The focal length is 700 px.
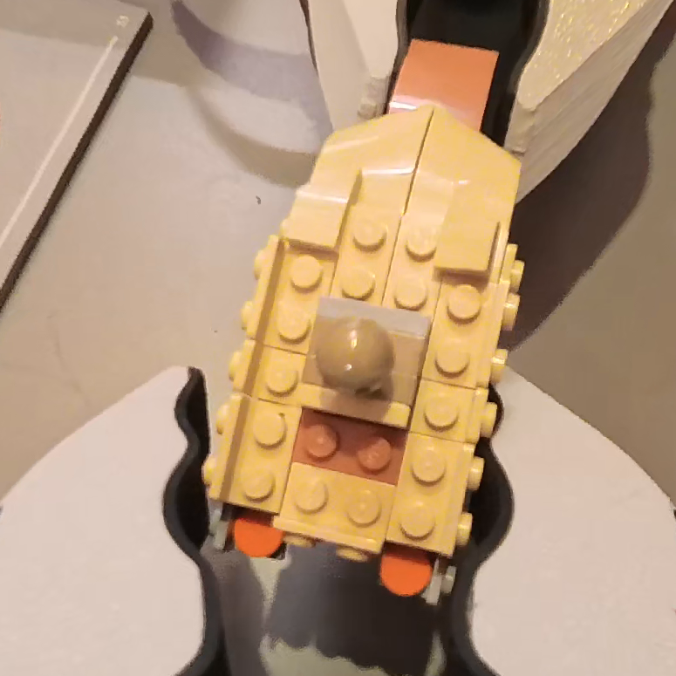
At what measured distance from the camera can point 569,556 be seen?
0.081 meters

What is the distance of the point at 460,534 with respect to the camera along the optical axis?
3.78 inches

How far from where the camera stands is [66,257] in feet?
0.655

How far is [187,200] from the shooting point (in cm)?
20.8

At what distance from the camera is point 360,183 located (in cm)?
11.3

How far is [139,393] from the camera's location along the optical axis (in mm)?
115

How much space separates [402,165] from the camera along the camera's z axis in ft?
0.374

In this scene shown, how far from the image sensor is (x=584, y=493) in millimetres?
92

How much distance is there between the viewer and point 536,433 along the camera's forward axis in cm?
10.4
